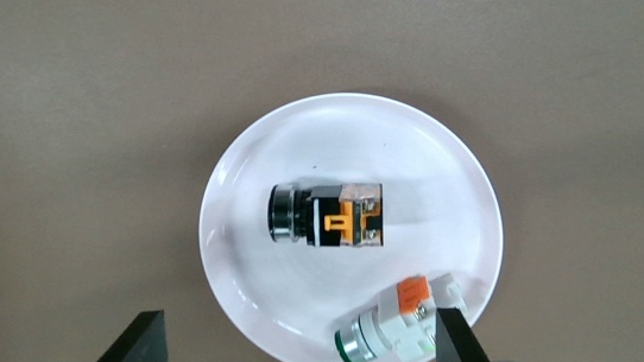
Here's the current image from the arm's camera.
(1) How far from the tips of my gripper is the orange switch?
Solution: 0.097 m
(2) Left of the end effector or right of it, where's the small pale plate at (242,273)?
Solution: Left
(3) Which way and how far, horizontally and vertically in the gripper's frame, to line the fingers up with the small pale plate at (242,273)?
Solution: 0.045 m left / 0.037 m down
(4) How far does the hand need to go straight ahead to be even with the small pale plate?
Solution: 0.135 m
